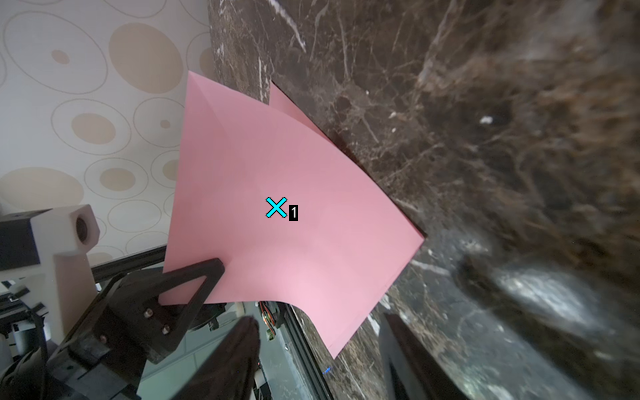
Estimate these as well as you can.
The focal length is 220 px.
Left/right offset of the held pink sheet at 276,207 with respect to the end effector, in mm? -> I'd say 35 mm left.
